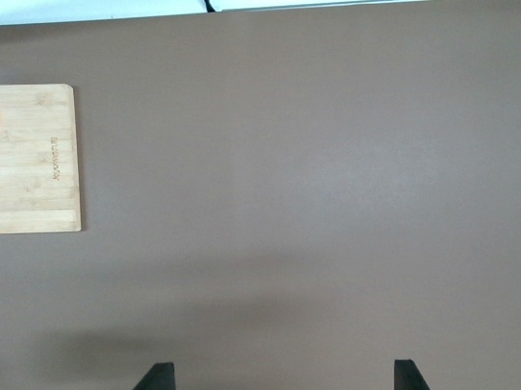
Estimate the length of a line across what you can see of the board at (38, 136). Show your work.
Real size ≈ 24.1 cm
Endpoints: (37, 84), (40, 232)
Apparent size = √((40 − 37)² + (232 − 84)²) = 148 px
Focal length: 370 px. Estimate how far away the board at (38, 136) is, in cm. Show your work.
Distance from the camera = focal length × real size / apparent size = 370 × 24.1 / 148 = 60.2 cm
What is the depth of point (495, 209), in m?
0.62
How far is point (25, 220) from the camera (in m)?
0.61
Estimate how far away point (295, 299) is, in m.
0.63
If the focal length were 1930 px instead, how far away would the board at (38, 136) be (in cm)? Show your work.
Distance from the camera = focal length × real size / apparent size = 1930 × 24.1 / 148 = 314.3 cm
